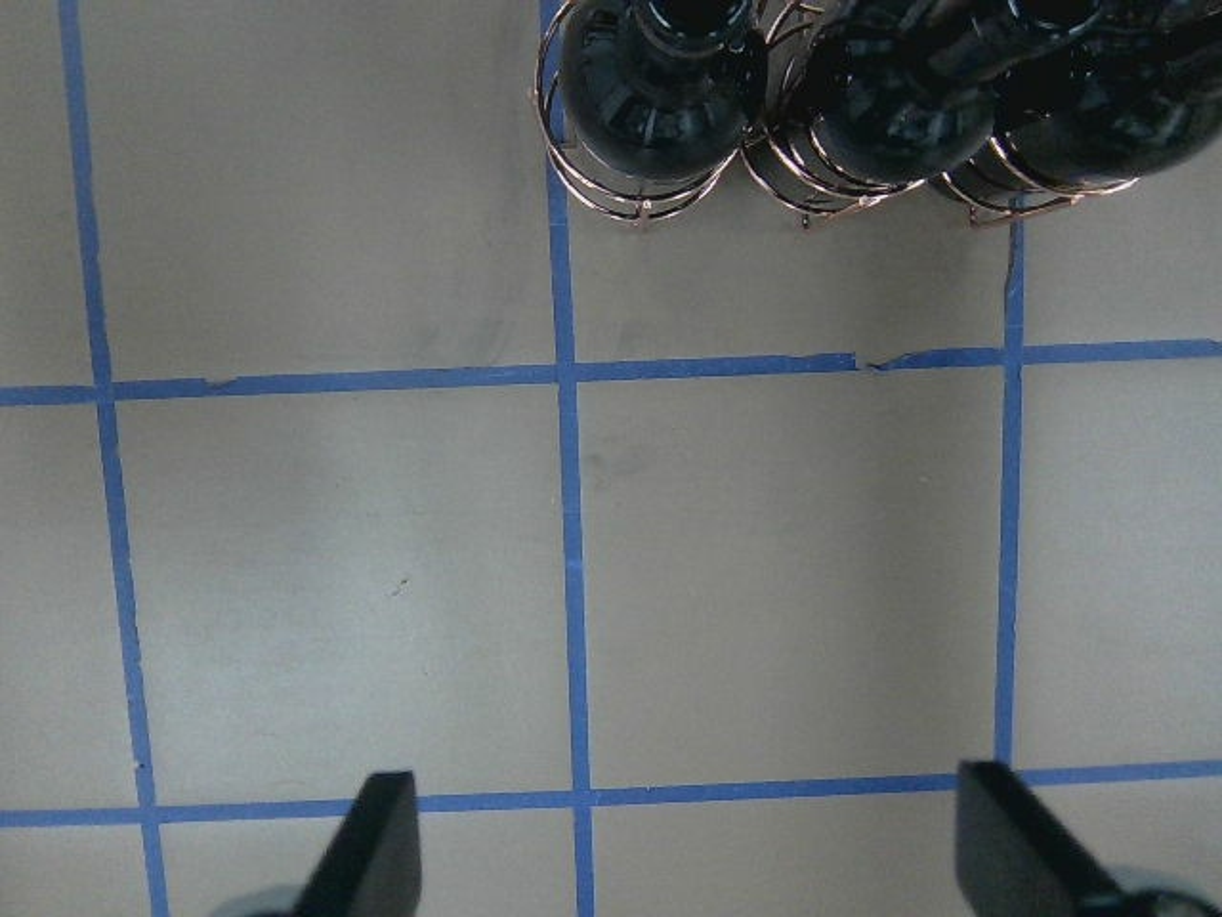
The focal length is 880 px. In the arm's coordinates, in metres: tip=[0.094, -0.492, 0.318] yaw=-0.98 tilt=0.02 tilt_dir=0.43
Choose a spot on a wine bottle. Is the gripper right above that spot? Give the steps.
Wine bottle: pixel (663, 77)
Going straight down, the gripper lands at: (638, 522)
Gap right in the picture ≈ 0.005 m
Gap up in the picture ≈ 0.163 m
Picture right, in the arm's axes = (cos(yaw), sin(yaw)) = (cos(-0.98), sin(-0.98)) = (0.557, -0.830)
Picture up, in the arm's axes = (-sin(yaw), cos(yaw)) = (0.830, 0.557)
Move = gap right × picture right + gap up × picture up = 0.005 × (0.557, -0.830) + 0.163 × (0.830, 0.557) = (0.138, 0.087) m
Target = tip + move = (0.094, -0.492) + (0.138, 0.087) = (0.232, -0.405) m
Length of the move = √(0.138² + 0.087²) = 0.163 m
Lined up (within 0.02 m)? 0.163 ≥ 0.02, so no
